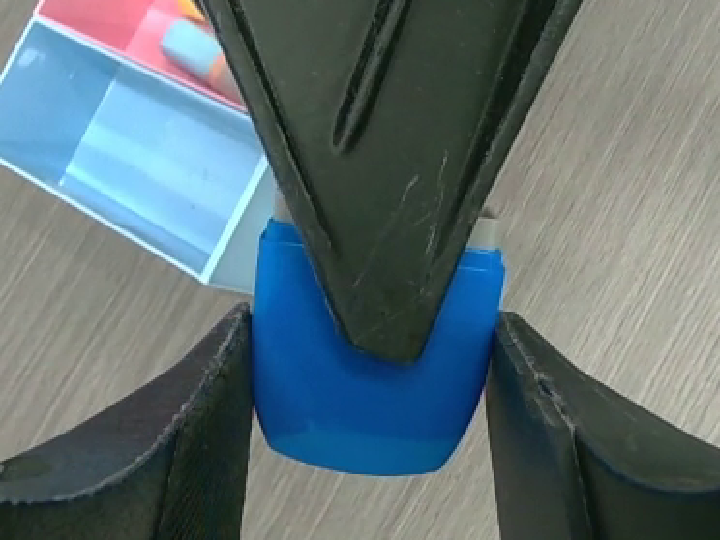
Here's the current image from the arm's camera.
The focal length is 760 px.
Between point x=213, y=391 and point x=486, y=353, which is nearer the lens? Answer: point x=213, y=391
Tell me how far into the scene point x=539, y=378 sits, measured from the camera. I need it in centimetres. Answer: 10.7
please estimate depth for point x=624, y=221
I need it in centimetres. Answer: 35.1
